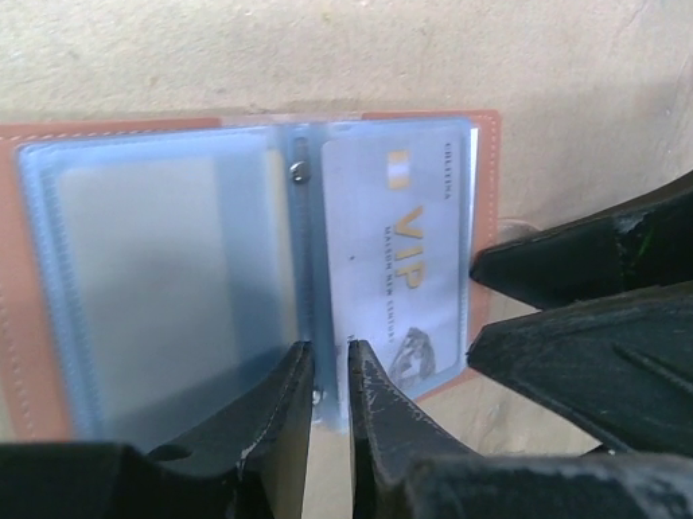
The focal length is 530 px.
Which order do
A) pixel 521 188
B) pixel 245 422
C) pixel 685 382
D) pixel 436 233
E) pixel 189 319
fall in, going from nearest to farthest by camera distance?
pixel 245 422, pixel 685 382, pixel 189 319, pixel 436 233, pixel 521 188

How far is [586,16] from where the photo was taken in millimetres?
203

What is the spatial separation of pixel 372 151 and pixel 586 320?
7.2 centimetres

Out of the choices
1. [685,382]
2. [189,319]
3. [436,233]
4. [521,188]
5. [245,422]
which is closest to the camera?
[245,422]

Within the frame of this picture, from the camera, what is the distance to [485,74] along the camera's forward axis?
0.182m

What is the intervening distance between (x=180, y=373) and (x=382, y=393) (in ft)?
0.220

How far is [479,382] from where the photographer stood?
21.7cm

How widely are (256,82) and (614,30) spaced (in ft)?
0.529

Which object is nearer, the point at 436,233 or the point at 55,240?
the point at 55,240

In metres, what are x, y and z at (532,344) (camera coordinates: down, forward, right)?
(0.021, 0.130, 0.047)

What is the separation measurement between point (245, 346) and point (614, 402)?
99mm

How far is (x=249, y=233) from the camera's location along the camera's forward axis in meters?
0.143

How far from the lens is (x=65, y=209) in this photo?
0.400ft

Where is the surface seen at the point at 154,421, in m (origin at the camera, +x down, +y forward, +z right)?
(0.044, 0.143, -0.052)

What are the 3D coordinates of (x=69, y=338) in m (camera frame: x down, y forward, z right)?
(0.019, 0.129, -0.068)

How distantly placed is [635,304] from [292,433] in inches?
3.30

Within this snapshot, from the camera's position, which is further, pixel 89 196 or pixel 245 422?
pixel 89 196

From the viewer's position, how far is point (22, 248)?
0.397ft

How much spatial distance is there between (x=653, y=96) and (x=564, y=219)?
78 mm

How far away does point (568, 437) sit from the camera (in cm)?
26.5

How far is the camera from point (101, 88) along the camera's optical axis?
123mm

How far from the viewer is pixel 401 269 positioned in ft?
0.539
